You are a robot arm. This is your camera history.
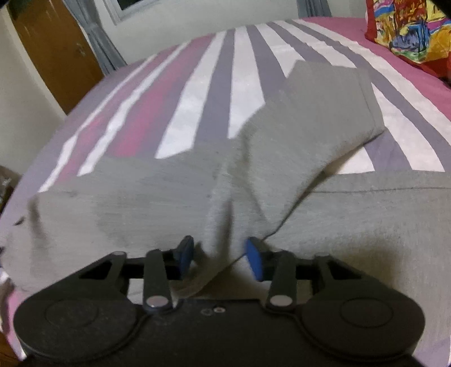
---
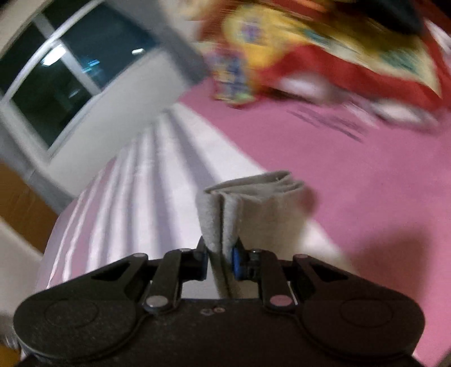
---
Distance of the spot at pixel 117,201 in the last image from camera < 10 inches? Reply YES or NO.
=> NO
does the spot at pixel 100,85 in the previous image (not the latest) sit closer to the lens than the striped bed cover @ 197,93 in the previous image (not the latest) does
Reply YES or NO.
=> NO
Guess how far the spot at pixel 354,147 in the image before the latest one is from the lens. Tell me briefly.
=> About 7.0 inches.
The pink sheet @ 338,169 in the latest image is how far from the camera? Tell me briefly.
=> About 9.8 inches from the camera.
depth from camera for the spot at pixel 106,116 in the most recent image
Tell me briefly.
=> The camera is 66.1 inches from the spot at pixel 106,116 in the most recent image.
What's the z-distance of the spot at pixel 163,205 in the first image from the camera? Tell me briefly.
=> It's roughly 7.8 inches from the lens.
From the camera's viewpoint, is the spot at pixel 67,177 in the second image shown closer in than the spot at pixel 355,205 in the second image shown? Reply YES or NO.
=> NO
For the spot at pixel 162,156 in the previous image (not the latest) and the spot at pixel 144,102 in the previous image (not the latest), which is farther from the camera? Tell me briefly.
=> The spot at pixel 144,102 in the previous image (not the latest), by depth.
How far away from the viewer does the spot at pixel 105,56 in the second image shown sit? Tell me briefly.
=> The depth is 56.7 inches.
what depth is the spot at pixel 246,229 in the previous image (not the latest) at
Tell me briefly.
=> Close to 5.9 inches.
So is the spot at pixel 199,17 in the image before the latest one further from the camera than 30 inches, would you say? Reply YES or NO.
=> YES
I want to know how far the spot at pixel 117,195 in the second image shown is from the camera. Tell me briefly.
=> It's roughly 26.4 inches from the lens.
